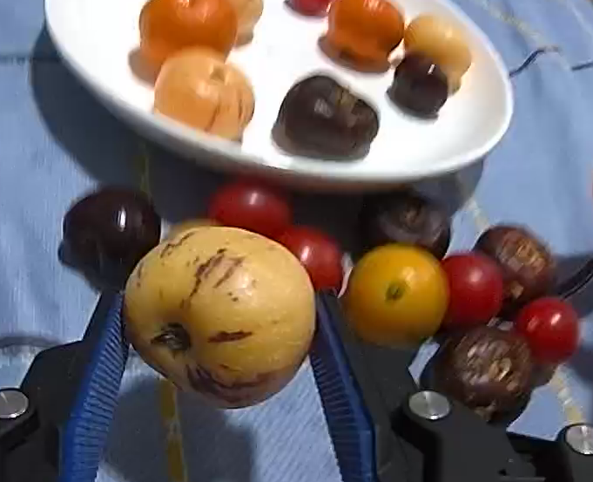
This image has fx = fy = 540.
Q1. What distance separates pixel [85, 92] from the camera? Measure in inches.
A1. Approx. 9.3 inches

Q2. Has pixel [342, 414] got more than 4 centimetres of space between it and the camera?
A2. Yes

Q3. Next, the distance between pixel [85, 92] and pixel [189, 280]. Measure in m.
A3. Approx. 0.172 metres

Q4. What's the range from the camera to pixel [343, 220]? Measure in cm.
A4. Approx. 22.4 centimetres

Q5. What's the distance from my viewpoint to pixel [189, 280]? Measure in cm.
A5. Approx. 10.6 centimetres

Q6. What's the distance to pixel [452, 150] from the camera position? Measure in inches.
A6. Approx. 10.0 inches

